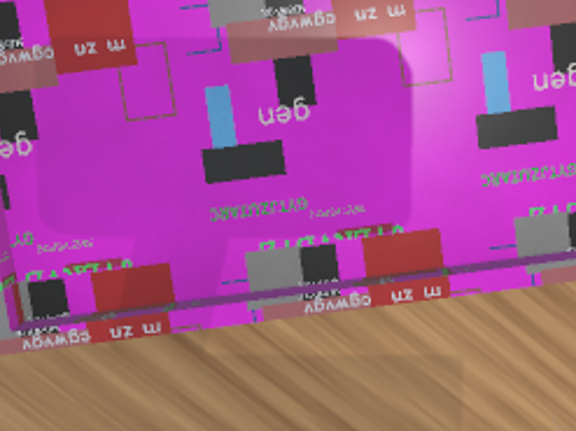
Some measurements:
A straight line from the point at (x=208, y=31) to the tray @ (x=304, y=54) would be 2.8 centimetres long.
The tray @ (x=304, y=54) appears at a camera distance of 26.4 centimetres.
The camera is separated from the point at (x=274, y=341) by 28.0 centimetres.
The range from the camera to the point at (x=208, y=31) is 26.5 centimetres.
